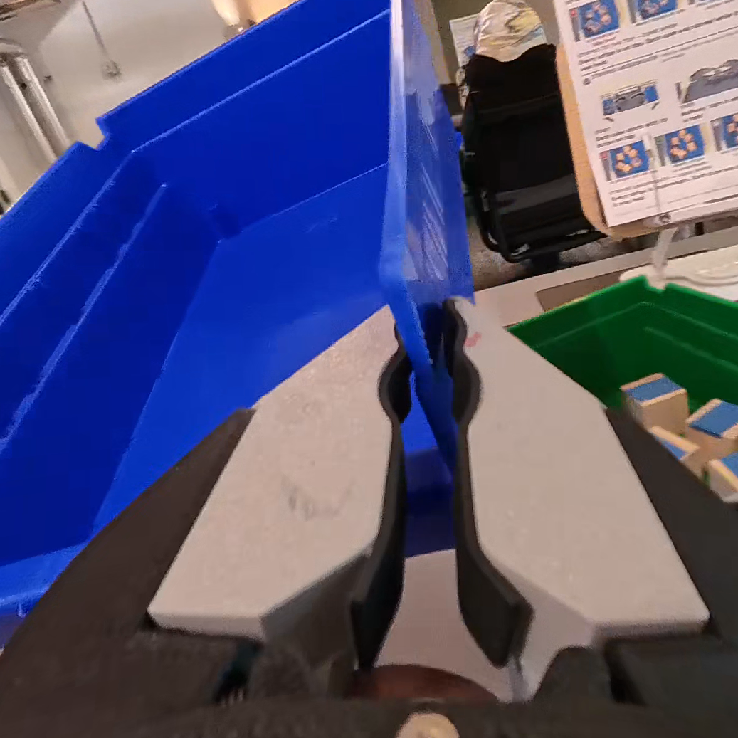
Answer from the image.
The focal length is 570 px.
In the real scene, the spot at pixel (528, 391) and the green bin at (734, 356) are separated by 38.8 centimetres, point to point.
In this photo, of the spot at pixel (454, 662) and the spot at pixel (178, 539), the more distant one is the spot at pixel (454, 662).
Taking depth into account, the spot at pixel (480, 120) and the spot at pixel (180, 85) are 181.1 centimetres apart.
Along the optical axis, the green bin at (734, 356) lies beyond the spot at pixel (180, 85) by 5.5 centimetres.
Of the spot at pixel (480, 120) and the spot at pixel (528, 391), the more remote from the camera is the spot at pixel (480, 120).
